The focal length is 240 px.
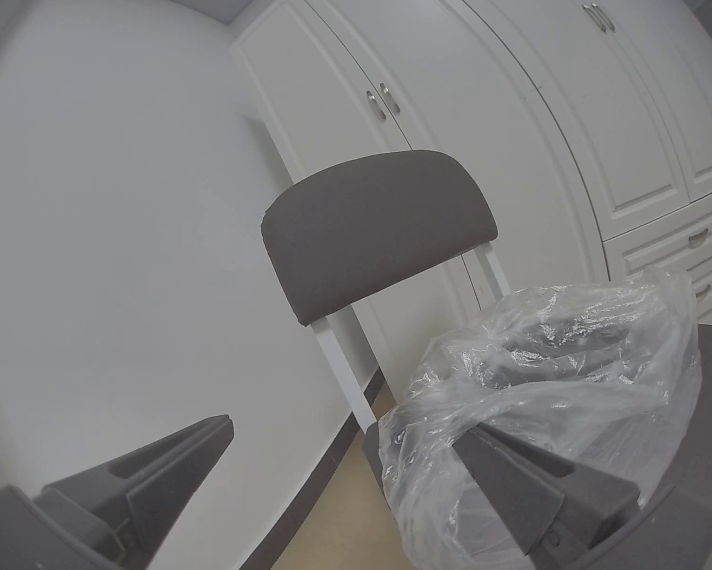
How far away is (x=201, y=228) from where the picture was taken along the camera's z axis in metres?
0.68

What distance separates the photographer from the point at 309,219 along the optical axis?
0.32m

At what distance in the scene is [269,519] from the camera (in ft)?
1.54

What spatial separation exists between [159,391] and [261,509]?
43.1 centimetres

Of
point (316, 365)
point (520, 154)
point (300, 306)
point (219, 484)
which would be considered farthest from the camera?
point (316, 365)

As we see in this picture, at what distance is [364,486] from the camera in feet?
2.06

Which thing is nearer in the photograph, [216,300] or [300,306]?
[300,306]

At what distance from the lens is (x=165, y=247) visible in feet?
1.82

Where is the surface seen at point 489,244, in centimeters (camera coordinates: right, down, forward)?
(25.2, -8.0, 42.6)

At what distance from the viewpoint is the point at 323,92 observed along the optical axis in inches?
26.45

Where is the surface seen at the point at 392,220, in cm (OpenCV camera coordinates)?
(5.4, -9.4, 34.8)

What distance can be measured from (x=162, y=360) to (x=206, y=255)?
1.142 feet

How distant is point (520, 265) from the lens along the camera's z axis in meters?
0.60

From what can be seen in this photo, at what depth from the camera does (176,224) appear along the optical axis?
1.978 ft

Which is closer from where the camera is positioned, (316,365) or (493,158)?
(493,158)

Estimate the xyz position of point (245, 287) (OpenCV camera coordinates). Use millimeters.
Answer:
(-368, 6, 755)

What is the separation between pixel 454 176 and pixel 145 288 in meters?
0.72

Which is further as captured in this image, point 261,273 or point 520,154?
point 261,273

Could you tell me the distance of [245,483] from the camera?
1.570 ft

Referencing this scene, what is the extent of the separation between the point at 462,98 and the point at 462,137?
4.42 inches

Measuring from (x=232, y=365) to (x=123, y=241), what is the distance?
45.1 centimetres

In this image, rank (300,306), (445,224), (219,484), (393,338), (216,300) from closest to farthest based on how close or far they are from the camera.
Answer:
(300,306), (445,224), (219,484), (216,300), (393,338)

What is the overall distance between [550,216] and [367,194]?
0.54 meters
